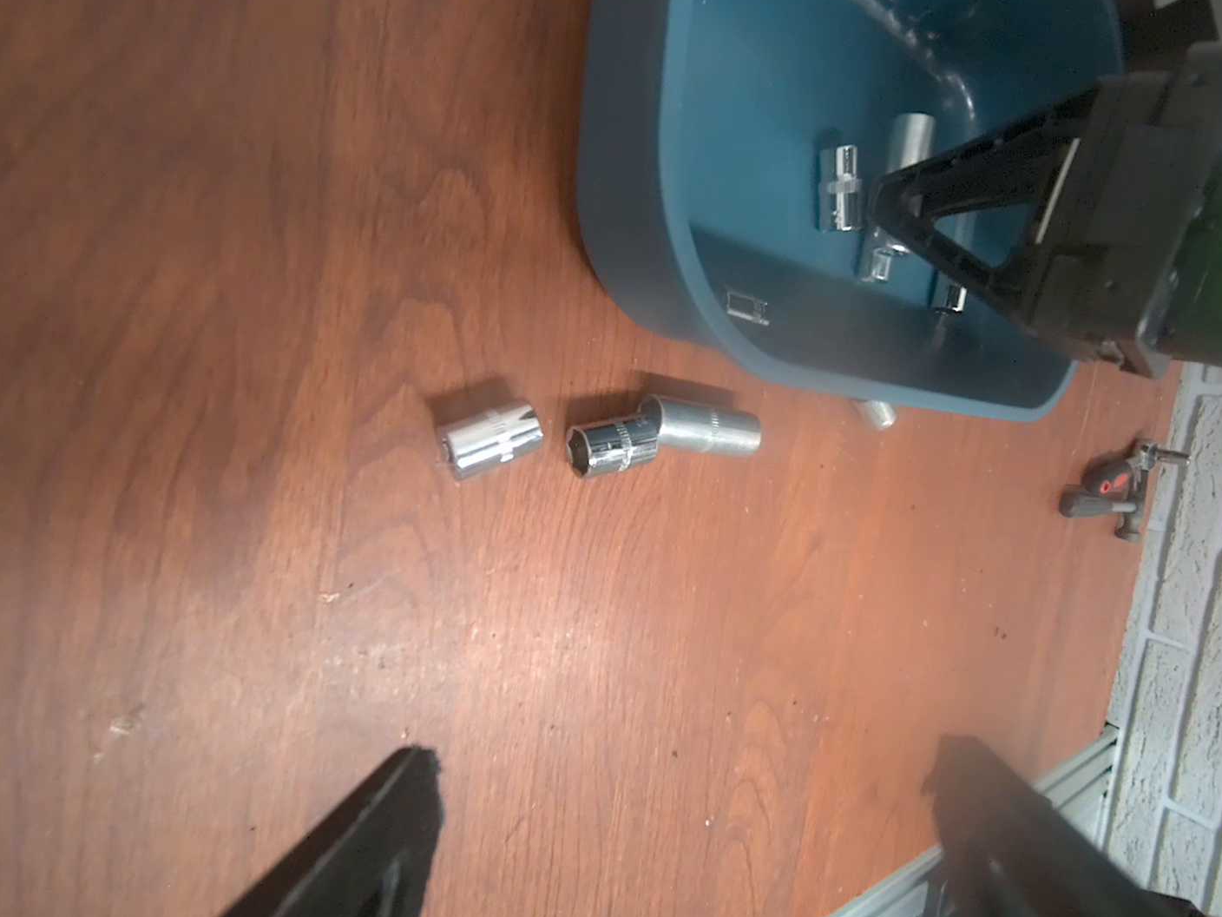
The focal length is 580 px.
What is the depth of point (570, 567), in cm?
20.0
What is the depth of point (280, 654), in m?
0.150
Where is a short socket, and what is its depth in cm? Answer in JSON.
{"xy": [499, 433], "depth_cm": 16.2}
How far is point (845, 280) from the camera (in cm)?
26.1
